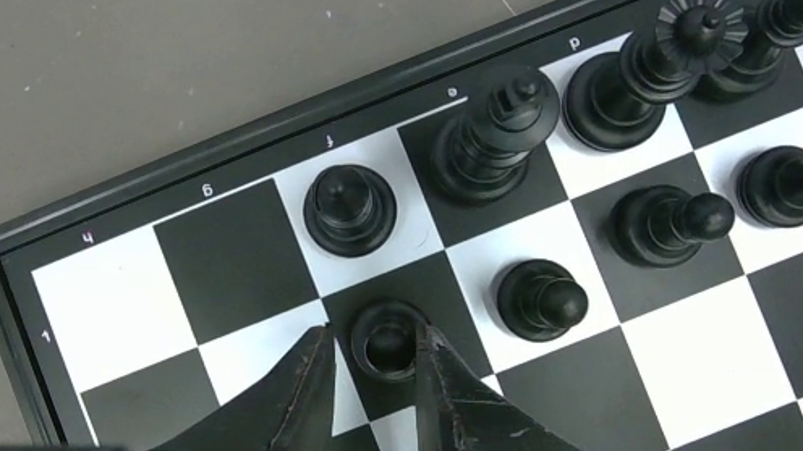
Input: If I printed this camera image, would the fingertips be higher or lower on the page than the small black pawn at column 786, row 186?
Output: lower
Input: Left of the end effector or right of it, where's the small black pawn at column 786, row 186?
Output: right
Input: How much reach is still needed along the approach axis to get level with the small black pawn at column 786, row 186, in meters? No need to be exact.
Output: approx. 0.03 m
